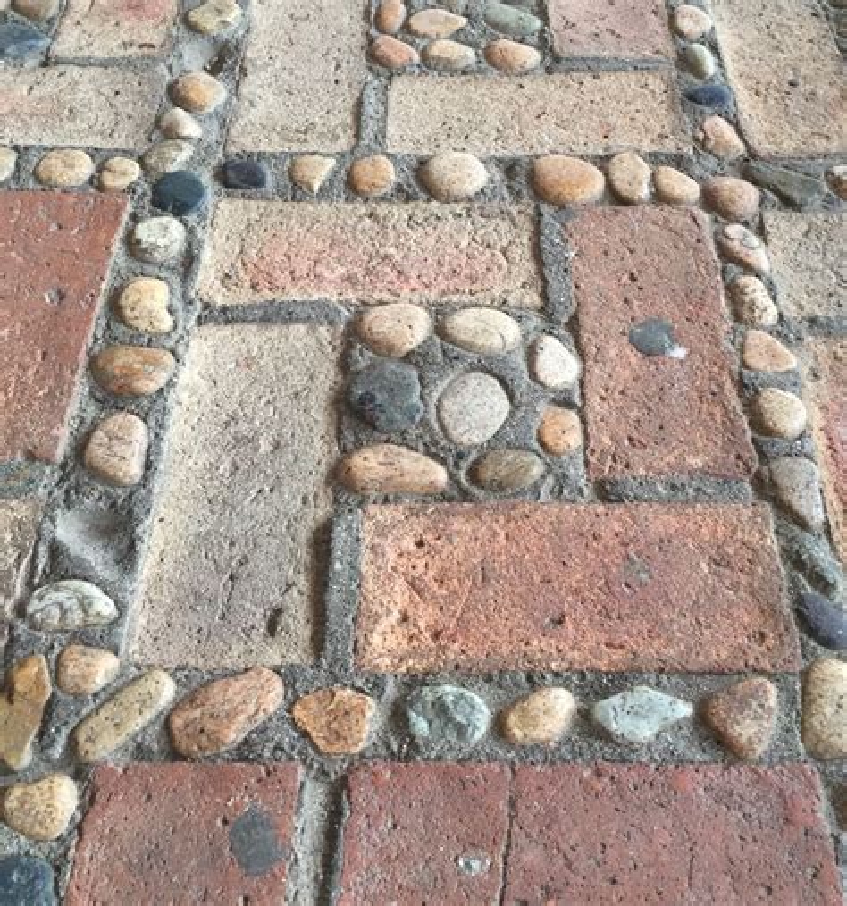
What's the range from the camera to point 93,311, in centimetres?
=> 102.7 centimetres
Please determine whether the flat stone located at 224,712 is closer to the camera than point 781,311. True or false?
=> true
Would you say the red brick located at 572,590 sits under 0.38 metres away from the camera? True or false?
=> false
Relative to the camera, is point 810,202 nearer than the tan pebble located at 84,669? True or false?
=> false
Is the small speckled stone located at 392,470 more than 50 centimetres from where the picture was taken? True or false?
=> true
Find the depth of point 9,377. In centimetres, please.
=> 99.8 centimetres
